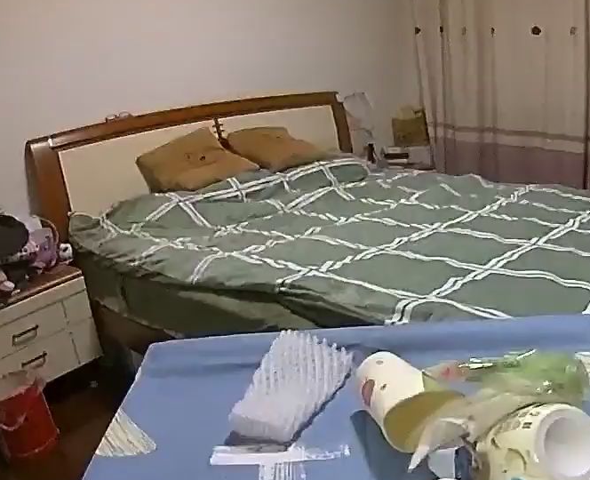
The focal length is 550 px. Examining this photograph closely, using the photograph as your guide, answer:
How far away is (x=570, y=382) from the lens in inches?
13.18

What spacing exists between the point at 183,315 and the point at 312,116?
6.302 ft

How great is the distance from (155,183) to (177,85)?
1.816 ft

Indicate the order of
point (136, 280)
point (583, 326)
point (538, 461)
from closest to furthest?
point (538, 461), point (583, 326), point (136, 280)

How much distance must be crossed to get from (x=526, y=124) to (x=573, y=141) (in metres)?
0.319

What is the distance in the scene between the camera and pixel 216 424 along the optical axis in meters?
0.487

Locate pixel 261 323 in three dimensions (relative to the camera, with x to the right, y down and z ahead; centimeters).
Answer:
(-8.2, 20.2, 133.7)

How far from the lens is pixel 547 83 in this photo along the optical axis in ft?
9.777

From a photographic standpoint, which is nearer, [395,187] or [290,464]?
[290,464]

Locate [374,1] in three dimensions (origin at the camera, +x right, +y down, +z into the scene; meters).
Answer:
(0.478, -1.656, 3.469)

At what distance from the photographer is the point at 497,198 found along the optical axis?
211.5 cm

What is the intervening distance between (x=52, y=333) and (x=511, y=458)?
1.932 metres

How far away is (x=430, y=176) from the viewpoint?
2.624m

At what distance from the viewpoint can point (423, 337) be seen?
580 millimetres

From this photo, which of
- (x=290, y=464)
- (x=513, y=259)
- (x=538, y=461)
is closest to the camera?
(x=538, y=461)

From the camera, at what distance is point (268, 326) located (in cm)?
131.8

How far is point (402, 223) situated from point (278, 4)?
181.2 centimetres

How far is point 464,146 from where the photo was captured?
3.446 m

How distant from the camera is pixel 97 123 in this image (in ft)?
7.739

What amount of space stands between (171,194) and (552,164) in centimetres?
219.9

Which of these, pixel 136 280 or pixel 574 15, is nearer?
pixel 136 280

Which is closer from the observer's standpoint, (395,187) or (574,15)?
(395,187)

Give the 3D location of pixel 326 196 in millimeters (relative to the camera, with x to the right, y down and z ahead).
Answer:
(129, -183, 2307)
